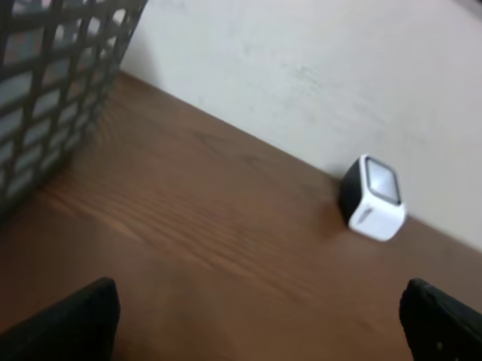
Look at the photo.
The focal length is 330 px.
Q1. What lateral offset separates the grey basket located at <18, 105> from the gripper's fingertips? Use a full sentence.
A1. Relative to the jaws, the side-to-side position of the grey basket located at <18, 105> is 12.3 cm to the left.

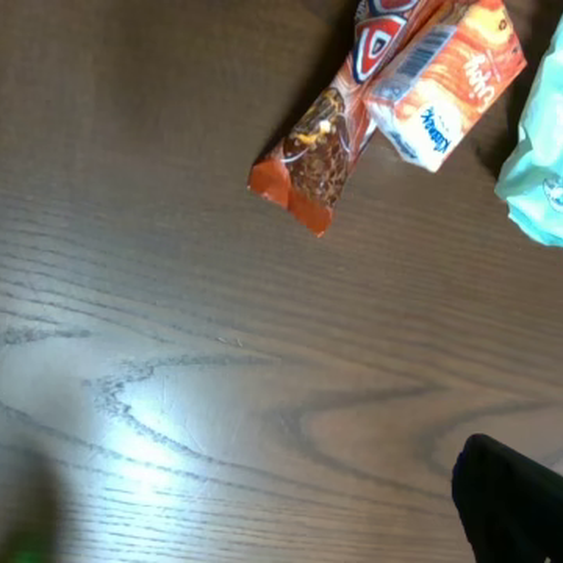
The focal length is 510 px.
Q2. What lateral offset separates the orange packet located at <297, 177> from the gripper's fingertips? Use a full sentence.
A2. Relative to the jaws, the side-to-side position of the orange packet located at <297, 177> is 4.4 cm to the right.

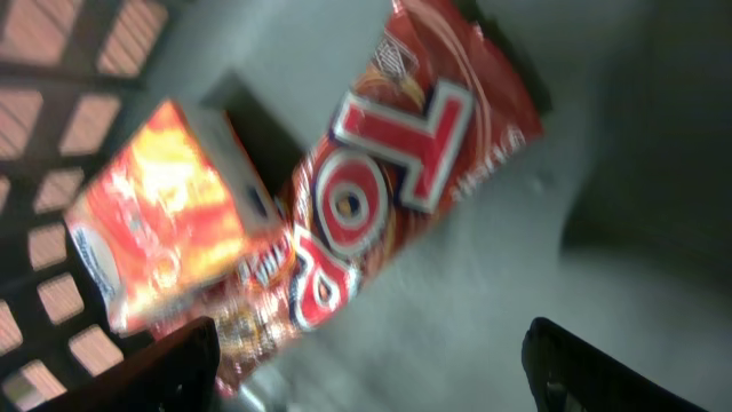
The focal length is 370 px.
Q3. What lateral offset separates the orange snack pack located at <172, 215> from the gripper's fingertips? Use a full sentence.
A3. Relative to the jaws, the side-to-side position of the orange snack pack located at <172, 215> is 6.1 cm to the left.

